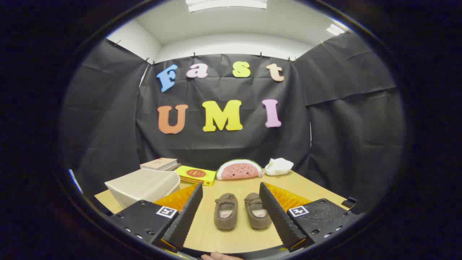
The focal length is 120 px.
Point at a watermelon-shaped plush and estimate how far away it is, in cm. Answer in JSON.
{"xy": [239, 169], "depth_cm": 69.7}
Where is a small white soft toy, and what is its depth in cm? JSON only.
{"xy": [279, 166], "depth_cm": 69.7}
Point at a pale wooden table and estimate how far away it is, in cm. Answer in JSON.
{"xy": [317, 187], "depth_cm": 43.1}
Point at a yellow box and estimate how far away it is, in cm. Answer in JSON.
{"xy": [195, 174], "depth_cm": 63.9}
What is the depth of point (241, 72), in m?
1.095
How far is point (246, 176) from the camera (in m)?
0.692
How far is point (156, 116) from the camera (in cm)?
100.1
